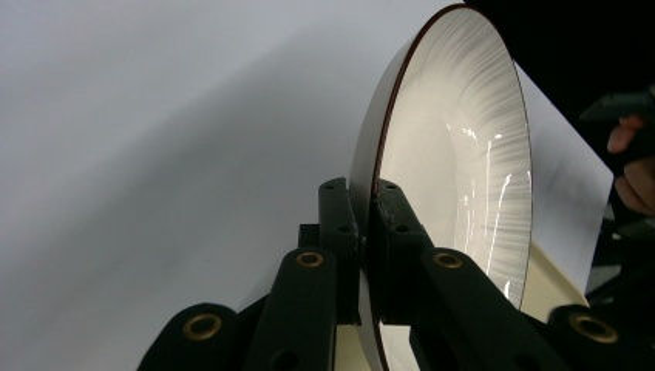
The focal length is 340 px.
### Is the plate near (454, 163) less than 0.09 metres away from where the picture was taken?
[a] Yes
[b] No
[b]

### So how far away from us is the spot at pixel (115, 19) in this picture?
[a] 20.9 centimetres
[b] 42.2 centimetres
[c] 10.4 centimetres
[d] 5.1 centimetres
[a]

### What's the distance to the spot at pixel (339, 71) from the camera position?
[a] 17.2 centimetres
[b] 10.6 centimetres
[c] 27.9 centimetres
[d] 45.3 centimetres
[c]

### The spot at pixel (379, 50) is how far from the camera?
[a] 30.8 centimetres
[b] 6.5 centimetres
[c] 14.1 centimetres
[a]

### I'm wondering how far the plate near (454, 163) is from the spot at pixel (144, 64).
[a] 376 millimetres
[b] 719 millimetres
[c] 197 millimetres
[c]

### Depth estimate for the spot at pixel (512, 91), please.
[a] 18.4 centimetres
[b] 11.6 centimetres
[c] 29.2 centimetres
[a]

